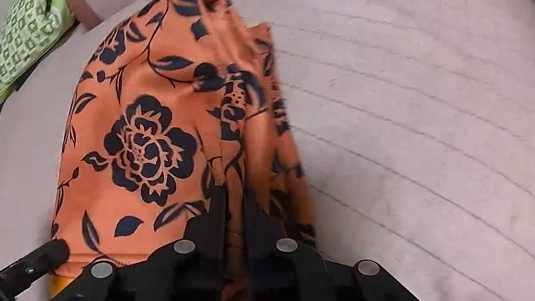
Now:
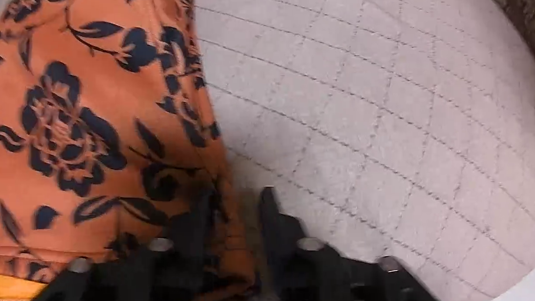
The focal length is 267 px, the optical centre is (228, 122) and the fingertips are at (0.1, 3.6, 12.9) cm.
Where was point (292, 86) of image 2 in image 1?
[366, 126]
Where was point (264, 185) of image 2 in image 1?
[341, 219]
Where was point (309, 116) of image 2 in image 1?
[382, 155]
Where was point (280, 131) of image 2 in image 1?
[356, 170]
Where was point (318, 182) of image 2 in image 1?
[389, 217]
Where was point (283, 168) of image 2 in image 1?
[358, 203]
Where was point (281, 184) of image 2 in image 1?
[357, 218]
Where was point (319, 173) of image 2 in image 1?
[390, 208]
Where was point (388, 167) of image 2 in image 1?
[452, 201]
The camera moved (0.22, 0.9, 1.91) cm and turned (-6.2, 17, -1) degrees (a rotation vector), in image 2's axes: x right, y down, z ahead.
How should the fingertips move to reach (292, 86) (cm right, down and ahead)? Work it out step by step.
Same point in image 1: (366, 126)
Lens distortion: too large to triangulate
Estimated depth: about 18.3 cm
Right of the camera: about 4.5 cm
Down from the camera: about -2.6 cm
Offset = (right, down, depth) - fingertips = (4.5, -2.6, 18.3) - (0.1, 3.6, 12.9) = (4.4, -6.2, 5.4) cm
Between the fingers? no
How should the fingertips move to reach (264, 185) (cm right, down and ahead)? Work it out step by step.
Same point in image 1: (341, 219)
Lens distortion: too large to triangulate
Estimated depth: about 15.5 cm
Right of the camera = (x - centre x) * depth / focal length = (264 - 228) * 15.5 / 267 = 2.1 cm
Down from the camera = (y - centre y) * depth / focal length = (185 - 122) * 15.5 / 267 = 3.7 cm
Offset = (right, down, depth) - fingertips = (2.1, 3.7, 15.5) - (0.1, 3.6, 12.9) = (2.0, 0.1, 2.6) cm
Between the fingers? no
